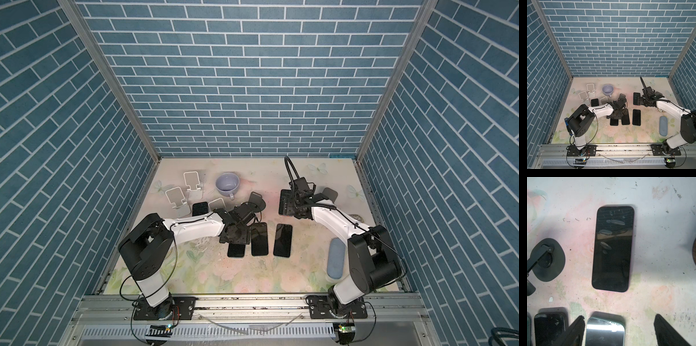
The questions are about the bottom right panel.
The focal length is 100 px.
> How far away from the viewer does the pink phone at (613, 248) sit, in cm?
17.5
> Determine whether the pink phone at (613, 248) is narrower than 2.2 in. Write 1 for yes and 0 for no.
0
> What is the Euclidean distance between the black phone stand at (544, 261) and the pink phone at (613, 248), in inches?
5.9
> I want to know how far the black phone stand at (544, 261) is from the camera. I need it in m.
0.200
